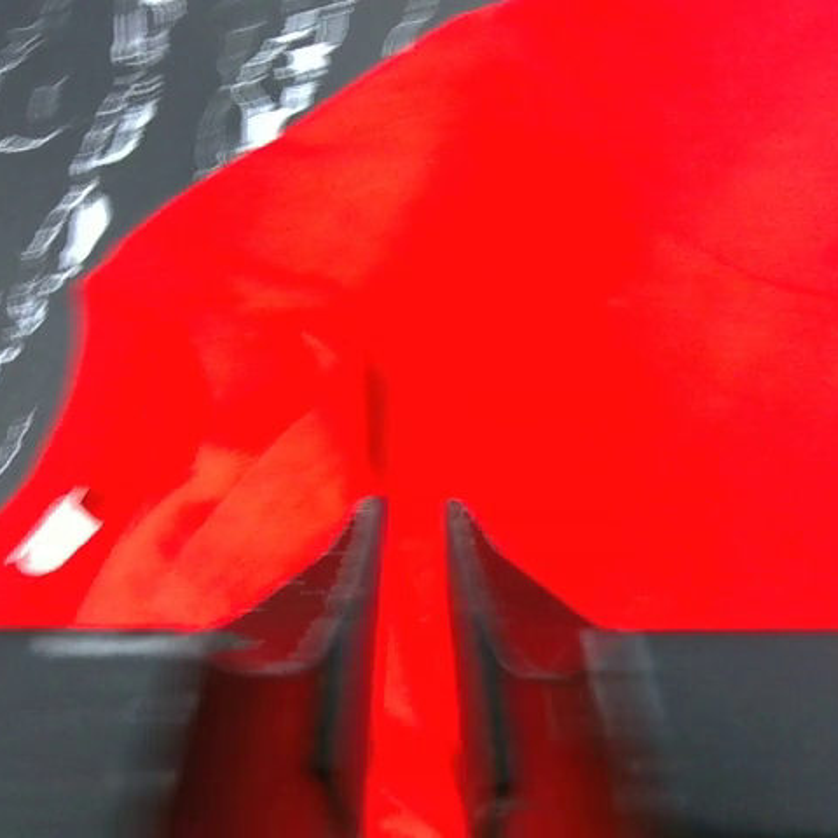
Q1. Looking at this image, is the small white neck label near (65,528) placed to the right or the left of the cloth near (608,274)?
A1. left

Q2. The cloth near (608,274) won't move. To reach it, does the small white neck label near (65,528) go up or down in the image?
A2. up

